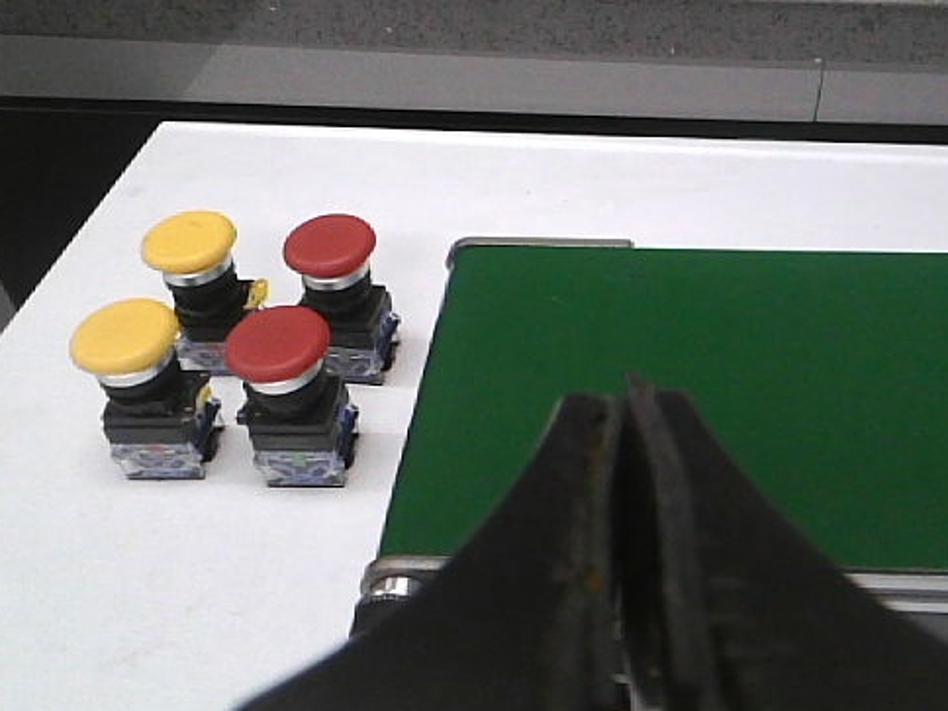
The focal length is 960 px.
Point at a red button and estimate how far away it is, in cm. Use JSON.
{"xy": [330, 247], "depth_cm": 40.4}
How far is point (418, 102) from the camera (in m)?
0.605
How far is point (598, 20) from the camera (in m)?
0.551
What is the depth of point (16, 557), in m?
0.376
